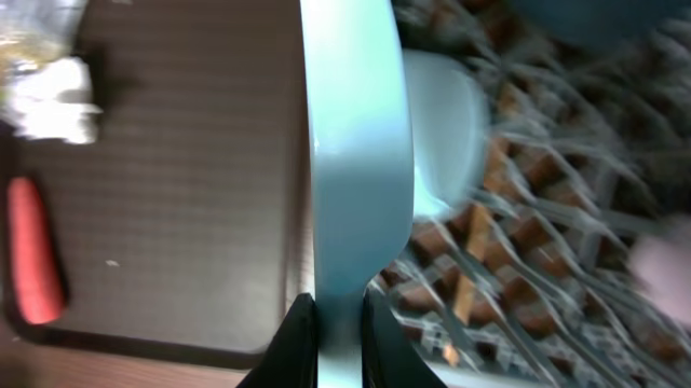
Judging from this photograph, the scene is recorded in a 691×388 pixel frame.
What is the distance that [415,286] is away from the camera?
0.315 metres

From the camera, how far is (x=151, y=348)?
1.152 ft

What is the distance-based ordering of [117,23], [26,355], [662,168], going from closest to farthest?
1. [662,168]
2. [117,23]
3. [26,355]

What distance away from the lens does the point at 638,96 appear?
0.279 m

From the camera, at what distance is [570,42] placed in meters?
0.281

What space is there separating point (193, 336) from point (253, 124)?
21.8 cm

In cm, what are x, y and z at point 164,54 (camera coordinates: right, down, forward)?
(-16.4, -12.7, 32.1)

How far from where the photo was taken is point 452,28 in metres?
0.289

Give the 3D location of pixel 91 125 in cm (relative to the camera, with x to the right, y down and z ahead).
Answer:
(-23.8, -6.3, 32.8)

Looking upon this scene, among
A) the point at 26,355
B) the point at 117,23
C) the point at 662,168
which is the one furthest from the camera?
the point at 26,355

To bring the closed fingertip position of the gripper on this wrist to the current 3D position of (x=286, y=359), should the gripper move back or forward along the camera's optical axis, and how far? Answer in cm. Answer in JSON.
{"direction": "back", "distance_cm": 3.0}

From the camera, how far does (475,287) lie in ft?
1.016

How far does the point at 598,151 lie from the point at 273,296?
0.311 meters

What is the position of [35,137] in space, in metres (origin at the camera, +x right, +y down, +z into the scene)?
(-0.300, -0.054, 0.338)

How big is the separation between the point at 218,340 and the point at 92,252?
154mm

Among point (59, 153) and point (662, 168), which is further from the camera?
point (59, 153)

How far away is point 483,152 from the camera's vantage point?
0.965ft

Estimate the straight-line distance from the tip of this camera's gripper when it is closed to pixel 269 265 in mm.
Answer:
249

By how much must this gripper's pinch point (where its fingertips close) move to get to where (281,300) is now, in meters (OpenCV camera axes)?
(-0.058, 0.068, 0.239)

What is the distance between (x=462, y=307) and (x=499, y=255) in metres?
0.057

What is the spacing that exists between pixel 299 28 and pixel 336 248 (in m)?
0.277

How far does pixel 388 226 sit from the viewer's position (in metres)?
0.083

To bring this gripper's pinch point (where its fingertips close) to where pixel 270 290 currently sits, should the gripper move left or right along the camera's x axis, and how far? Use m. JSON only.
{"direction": "left", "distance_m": 0.068}

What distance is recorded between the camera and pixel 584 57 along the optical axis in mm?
281

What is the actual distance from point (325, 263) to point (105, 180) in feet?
1.122

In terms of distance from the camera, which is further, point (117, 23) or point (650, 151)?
point (117, 23)

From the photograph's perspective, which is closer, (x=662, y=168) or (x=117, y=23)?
(x=662, y=168)
